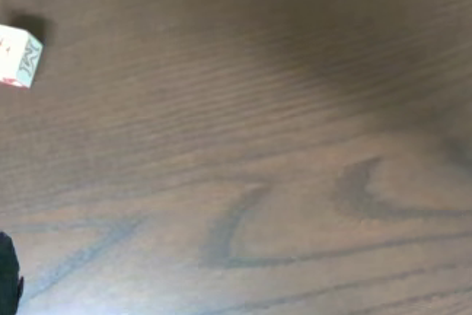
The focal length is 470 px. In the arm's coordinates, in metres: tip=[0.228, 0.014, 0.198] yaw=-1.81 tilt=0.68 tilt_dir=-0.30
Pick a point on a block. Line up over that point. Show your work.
Block: pixel (3, 60)
Where the gripper would land: (224, 234)
Gap right in the picture: about -0.135 m
Gap up in the picture: about 0.100 m
Picture right, in the arm's axes = (cos(yaw), sin(yaw)) = (cos(-1.81), sin(-1.81)) = (-0.237, -0.972)
Picture up, in the arm's axes = (-sin(yaw), cos(yaw)) = (0.972, -0.237)
Move = gap right * picture right + gap up * picture up = -0.135 * (-0.237, -0.972) + 0.100 * (0.972, -0.237) = (0.129, 0.108) m
Goal = tip + move = (0.228, 0.014) + (0.129, 0.108) = (0.357, 0.122) m
Length of the move = sqrt(0.129^2 + 0.108^2) = 0.168 m
Already lined up (within 0.02 m)? 0.168 >= 0.02, so no
